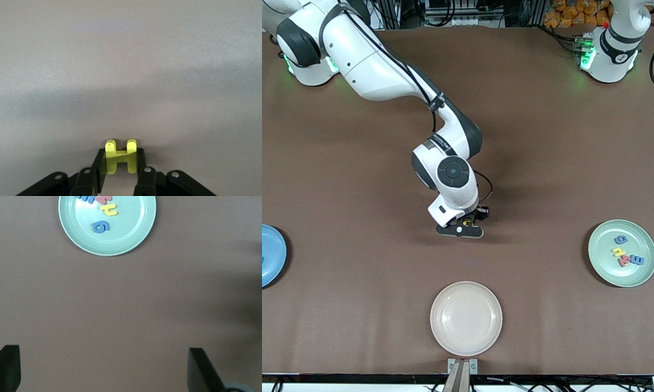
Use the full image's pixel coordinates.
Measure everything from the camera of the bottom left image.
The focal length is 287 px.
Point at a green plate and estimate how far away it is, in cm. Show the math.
Pixel: (139, 232)
Opposite edges: (57, 206), (156, 206)
Apparent size = 156 - 57 = 99 px
Physical size ~ 20.1 cm
Distance = focal length * physical size / apparent size = 287 * 20.1 / 99 = 58.3 cm
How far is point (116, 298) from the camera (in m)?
0.626
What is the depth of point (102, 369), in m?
0.642
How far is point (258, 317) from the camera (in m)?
0.626
